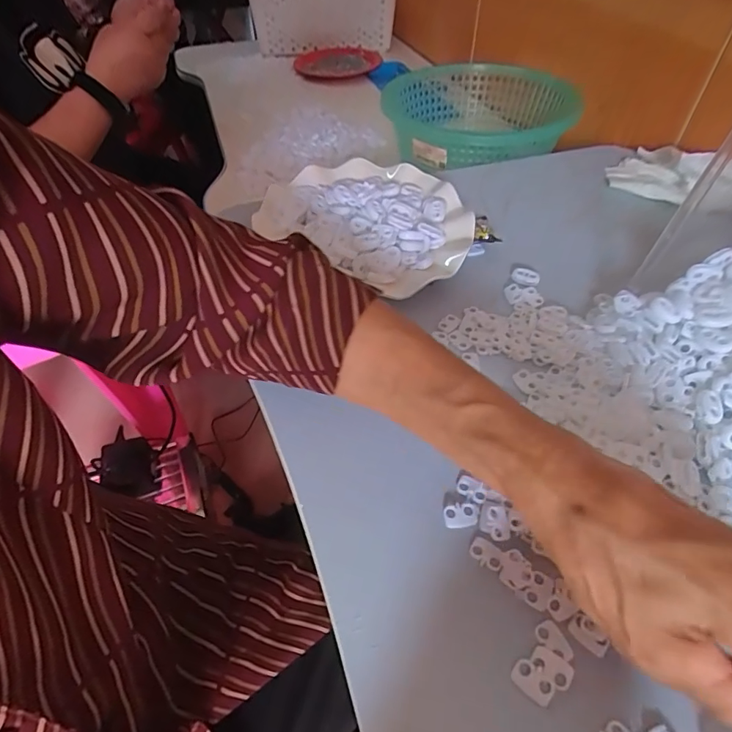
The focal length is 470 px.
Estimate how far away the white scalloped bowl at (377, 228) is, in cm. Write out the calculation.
Edges: (271, 186), (453, 275)
True size ≈ 18.0 cm
Size in the image = sqrt((453 - 271)^2 + (275 - 186)^2) = 203 px
Depth = focal length * true size / size in the image = 470 * 18.0 / 203 = 41.7 cm
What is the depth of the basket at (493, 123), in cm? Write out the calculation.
Edges: (391, 123), (582, 100)
True size ≈ 24.7 cm
Size in the image = sqrt((582 - 391)^2 + (123 - 100)^2) = 192 px
Depth = focal length * true size / size in the image = 470 * 24.7 / 192 = 60.5 cm
